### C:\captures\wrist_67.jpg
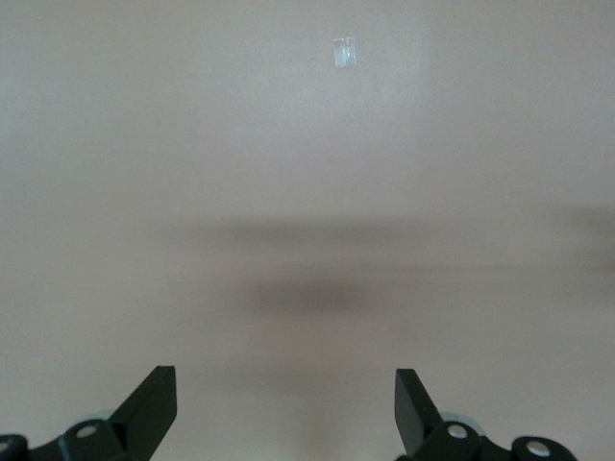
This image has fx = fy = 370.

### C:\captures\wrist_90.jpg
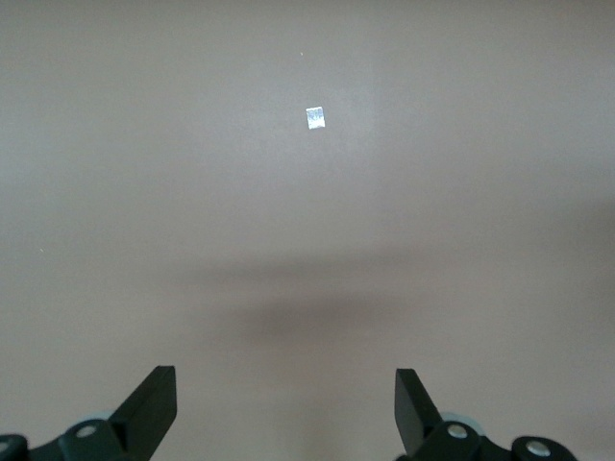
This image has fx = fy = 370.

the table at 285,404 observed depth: 62.5 cm
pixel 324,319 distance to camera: 60.2 cm
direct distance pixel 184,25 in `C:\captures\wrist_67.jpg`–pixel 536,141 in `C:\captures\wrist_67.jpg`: 43.2 cm
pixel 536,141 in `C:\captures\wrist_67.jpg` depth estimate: 44.0 cm
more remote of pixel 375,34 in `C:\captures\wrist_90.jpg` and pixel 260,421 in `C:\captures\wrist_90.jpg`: pixel 260,421 in `C:\captures\wrist_90.jpg`
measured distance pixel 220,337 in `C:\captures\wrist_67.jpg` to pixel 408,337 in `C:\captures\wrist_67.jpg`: 25.8 cm
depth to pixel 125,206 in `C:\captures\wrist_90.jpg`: 57.5 cm
